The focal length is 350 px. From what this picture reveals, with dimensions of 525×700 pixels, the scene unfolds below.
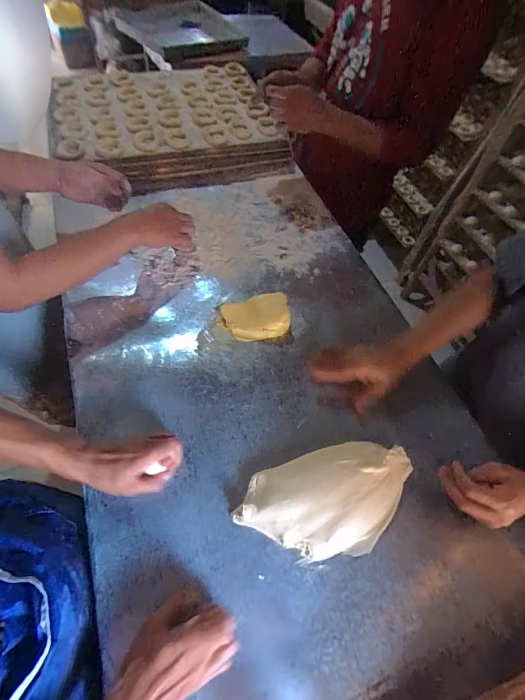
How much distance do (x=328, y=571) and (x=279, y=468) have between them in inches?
5.70

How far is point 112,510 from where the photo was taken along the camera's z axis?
47.3 centimetres

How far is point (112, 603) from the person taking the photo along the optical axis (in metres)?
0.42

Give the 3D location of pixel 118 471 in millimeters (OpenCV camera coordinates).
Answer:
(-189, 159, 456)

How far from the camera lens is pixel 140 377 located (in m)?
0.58

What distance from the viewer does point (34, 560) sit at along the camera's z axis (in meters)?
0.38

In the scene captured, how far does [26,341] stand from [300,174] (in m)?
0.80

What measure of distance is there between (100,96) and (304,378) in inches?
44.76

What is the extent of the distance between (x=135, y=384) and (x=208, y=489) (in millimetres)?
209

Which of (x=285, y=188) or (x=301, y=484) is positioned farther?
(x=285, y=188)

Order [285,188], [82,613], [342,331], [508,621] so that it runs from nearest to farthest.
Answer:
1. [82,613]
2. [508,621]
3. [342,331]
4. [285,188]

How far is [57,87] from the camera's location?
1.04m

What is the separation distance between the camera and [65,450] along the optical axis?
0.44 meters

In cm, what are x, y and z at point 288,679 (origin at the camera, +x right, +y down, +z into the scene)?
(3.0, 38.0, 39.8)

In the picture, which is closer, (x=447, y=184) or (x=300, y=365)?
(x=300, y=365)

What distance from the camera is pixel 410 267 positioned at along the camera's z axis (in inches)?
75.07

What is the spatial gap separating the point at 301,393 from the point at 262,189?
64.1 cm

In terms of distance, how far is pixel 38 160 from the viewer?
2.413 ft

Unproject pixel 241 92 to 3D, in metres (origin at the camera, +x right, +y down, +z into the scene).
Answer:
(-0.072, -0.872, 1.174)

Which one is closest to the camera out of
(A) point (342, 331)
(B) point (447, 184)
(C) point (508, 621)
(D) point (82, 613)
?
(D) point (82, 613)

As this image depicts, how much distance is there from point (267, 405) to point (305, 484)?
5.64 inches

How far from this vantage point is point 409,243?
1.93m

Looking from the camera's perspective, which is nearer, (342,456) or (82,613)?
(82,613)
